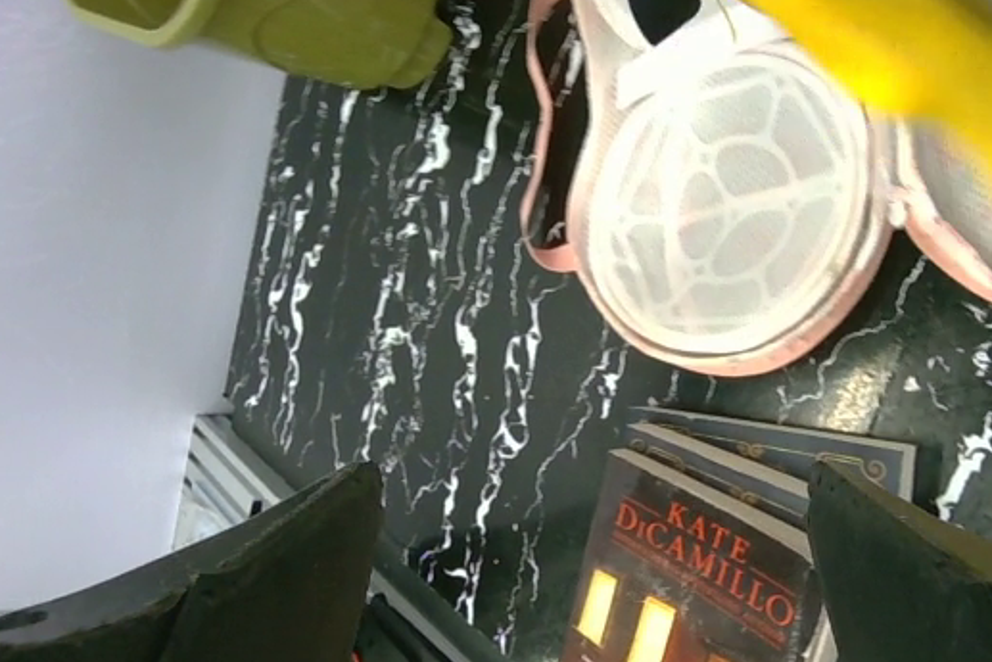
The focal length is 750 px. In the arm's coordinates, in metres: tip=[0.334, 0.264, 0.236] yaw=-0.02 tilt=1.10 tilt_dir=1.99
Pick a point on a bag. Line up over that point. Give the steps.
Bag: at (733, 221)
Going straight down, the gripper lands at: (920, 454)
Offset right in the image ≈ -0.083 m
Offset up in the image ≈ 0.114 m
Image right, in the arm's axes = (cos(yaw), sin(yaw)) = (cos(-0.02), sin(-0.02)) = (1.000, -0.020)
Image up, in the arm's axes = (-sin(yaw), cos(yaw)) = (0.020, 1.000)
Move = offset right · image right + offset up · image up = -0.083 · (1.000, -0.020) + 0.114 · (0.020, 1.000) = (-0.081, 0.116) m
New position = tip + move = (0.334, 0.264) + (-0.081, 0.116) = (0.253, 0.380) m
Distance to move = √((-0.081)² + 0.116²) = 0.141 m
Already lined up (within 0.02 m)? 0.141 ≥ 0.02, so no
